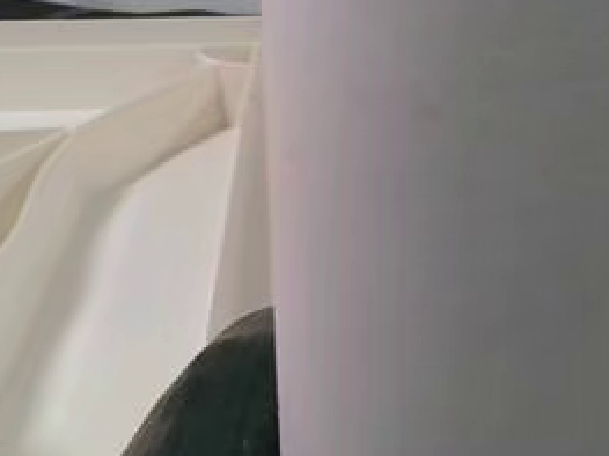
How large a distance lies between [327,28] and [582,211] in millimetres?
18

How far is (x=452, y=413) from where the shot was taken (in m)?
0.053

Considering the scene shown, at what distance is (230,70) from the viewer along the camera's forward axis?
0.590 metres

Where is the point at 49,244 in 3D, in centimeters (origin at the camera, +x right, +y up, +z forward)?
(-11.4, -0.8, 43.9)

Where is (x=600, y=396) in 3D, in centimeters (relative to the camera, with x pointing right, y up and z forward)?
(1.7, -0.9, 5.1)

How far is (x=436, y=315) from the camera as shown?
2.06 inches

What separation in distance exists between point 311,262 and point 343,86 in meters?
0.011

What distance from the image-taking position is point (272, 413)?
6.6 centimetres

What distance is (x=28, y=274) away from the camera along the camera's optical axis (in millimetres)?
407

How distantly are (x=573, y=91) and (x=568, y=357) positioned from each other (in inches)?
0.58

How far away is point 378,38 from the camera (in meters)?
0.052

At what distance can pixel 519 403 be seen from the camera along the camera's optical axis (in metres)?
0.052

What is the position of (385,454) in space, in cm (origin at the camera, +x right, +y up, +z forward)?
(0.5, -1.3, 5.5)

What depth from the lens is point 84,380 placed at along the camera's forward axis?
34.5 cm

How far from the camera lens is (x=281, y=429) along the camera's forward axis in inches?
2.51

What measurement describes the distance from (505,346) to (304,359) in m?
0.014
